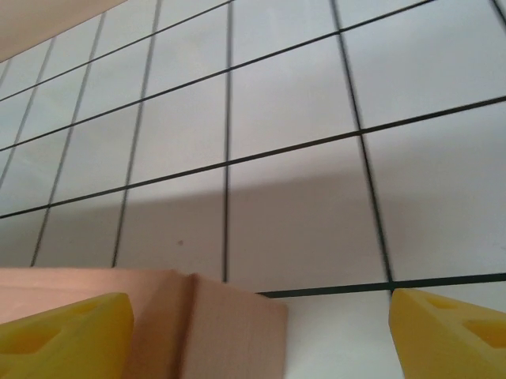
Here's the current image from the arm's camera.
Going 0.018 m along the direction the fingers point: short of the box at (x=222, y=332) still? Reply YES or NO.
NO
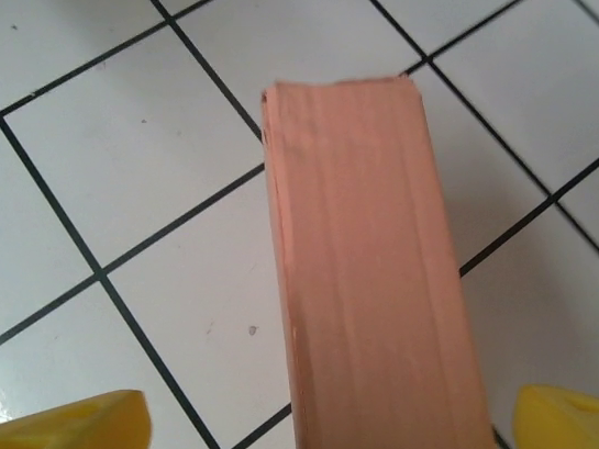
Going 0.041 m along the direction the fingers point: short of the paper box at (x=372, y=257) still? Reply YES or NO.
NO
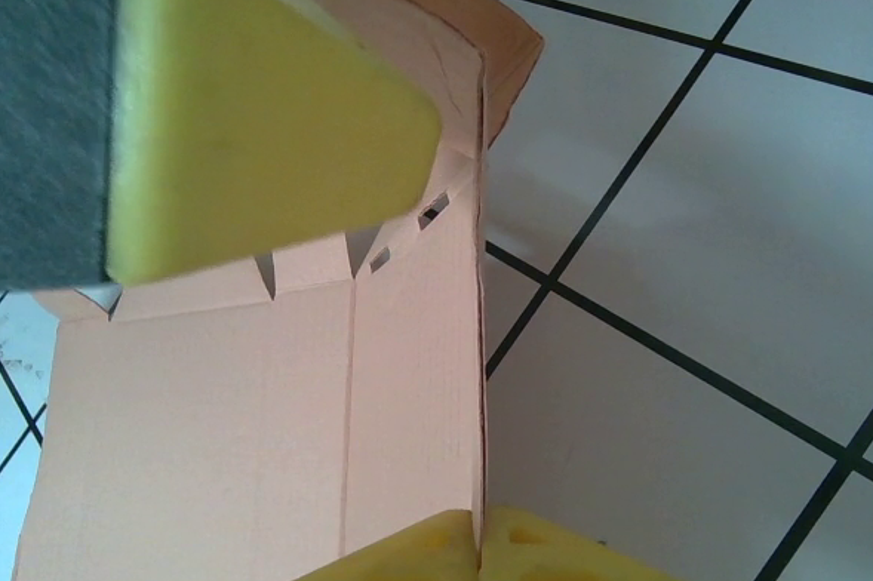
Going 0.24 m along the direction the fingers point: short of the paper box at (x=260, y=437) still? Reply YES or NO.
NO
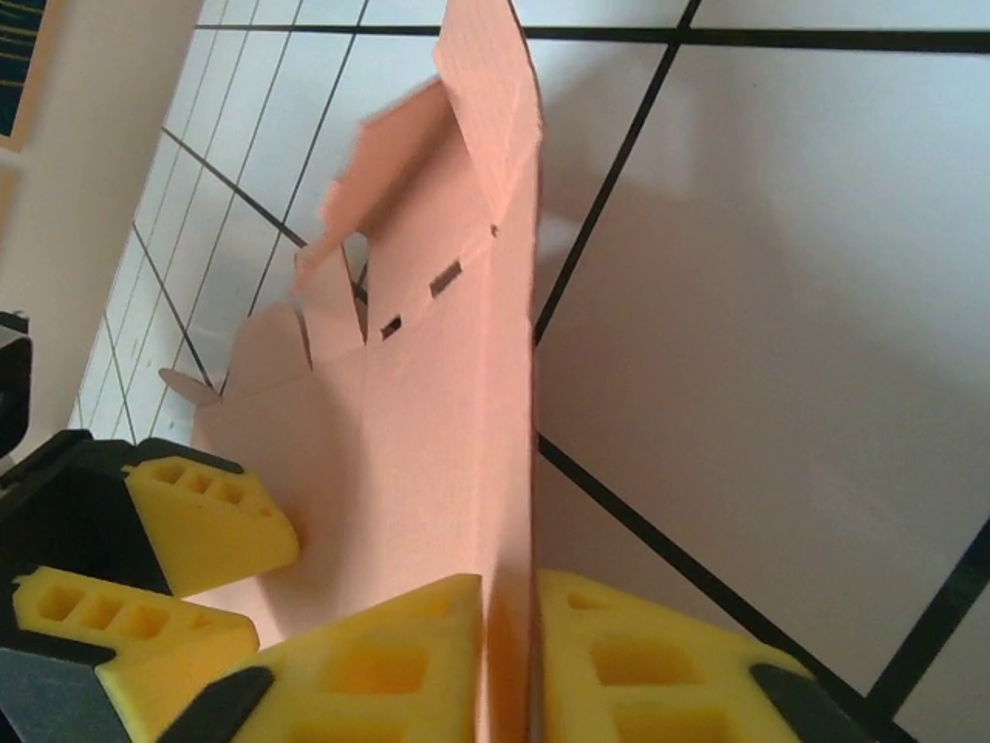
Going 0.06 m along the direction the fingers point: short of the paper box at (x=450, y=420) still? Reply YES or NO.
YES
